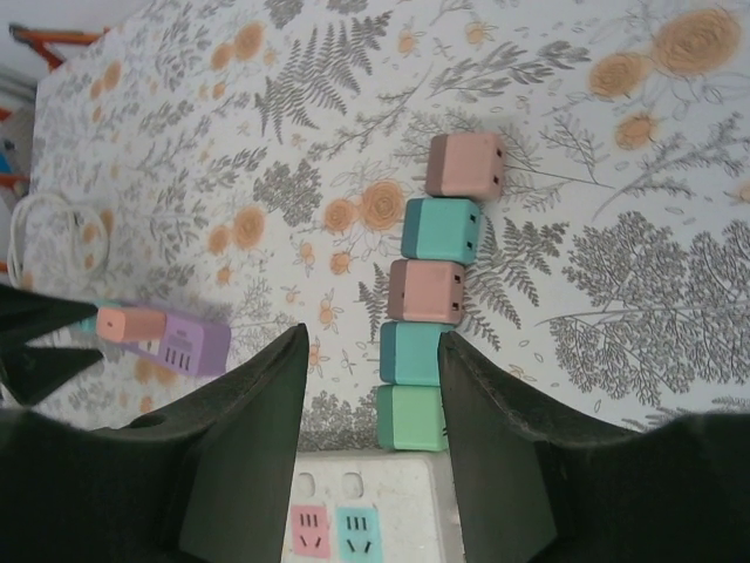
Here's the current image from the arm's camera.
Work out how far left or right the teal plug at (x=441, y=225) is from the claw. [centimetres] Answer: 4.2 cm right
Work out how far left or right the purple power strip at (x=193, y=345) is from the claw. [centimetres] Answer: 16.3 cm left
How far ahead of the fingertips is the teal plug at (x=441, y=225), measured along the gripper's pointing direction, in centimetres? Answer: approximately 13.8 cm
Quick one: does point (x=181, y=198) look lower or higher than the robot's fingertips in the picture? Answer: higher
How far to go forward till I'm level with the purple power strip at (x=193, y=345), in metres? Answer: approximately 0.138 m
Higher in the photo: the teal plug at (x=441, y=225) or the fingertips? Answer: the teal plug at (x=441, y=225)
